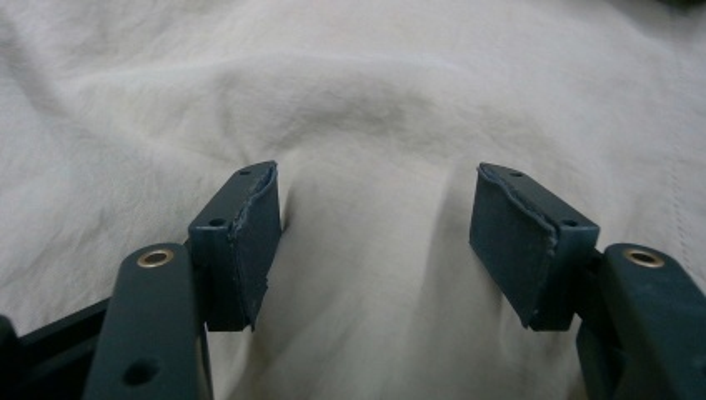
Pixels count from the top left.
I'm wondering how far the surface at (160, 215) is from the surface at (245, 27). 10.2 centimeters
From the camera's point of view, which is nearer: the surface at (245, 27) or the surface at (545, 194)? the surface at (545, 194)
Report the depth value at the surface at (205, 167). 13.0 centimeters
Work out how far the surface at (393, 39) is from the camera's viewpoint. 17.2 centimeters
